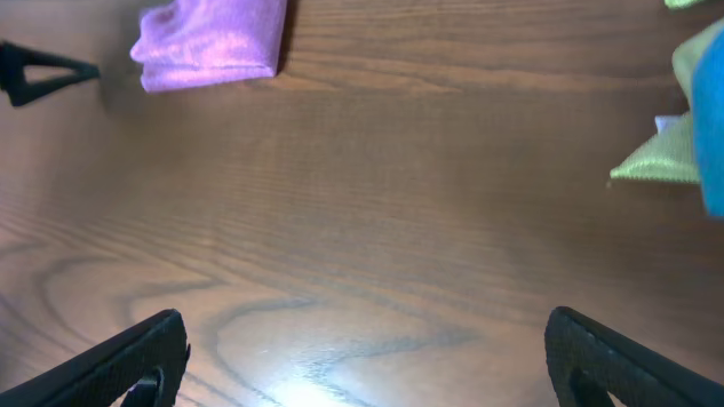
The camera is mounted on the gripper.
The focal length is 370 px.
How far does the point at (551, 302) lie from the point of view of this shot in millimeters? Looking through the camera, the point at (551, 302) is about 230 mm away.
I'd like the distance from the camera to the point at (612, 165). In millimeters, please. The distance between the camera and the point at (612, 165) comes out to 244 mm.
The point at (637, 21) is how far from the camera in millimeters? The photo places the point at (637, 21) at a depth of 268 mm.
